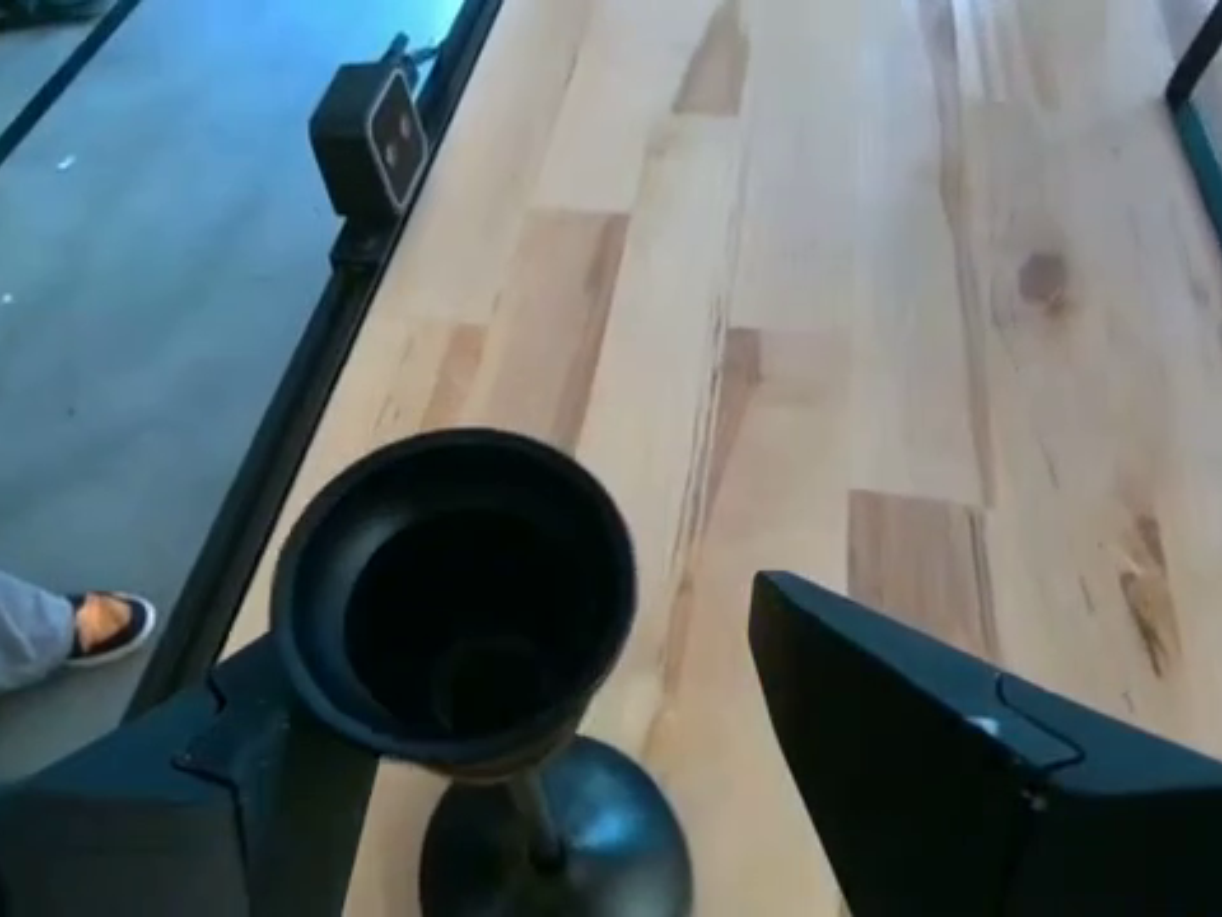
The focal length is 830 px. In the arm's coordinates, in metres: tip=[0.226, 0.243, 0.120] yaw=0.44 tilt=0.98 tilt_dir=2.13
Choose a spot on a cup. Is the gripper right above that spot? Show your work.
Cup: pixel (451, 599)
Going straight down, the gripper lands at: (590, 599)
Gap right in the image ≈ -0.015 m
Gap up in the image ≈ -0.006 m
Image right, in the arm's axes = (cos(yaw), sin(yaw)) = (cos(0.44), sin(0.44)) = (0.905, 0.426)
Image up, in the arm's axes = (-sin(yaw), cos(yaw)) = (-0.426, 0.905)
Move = gap right * image right + gap up * image up = -0.015 * (0.905, 0.426) + (-0.006) * (-0.426, 0.905) = (-0.011, -0.012) m
Goal = tip + move = (0.226, 0.243) + (-0.011, -0.012) = (0.215, 0.231) m
Length of the move = sqrt((-0.011)^2 + (-0.012)^2) = 0.016 m
Lined up (within 0.02 m)? 0.016 < 0.02, so yes
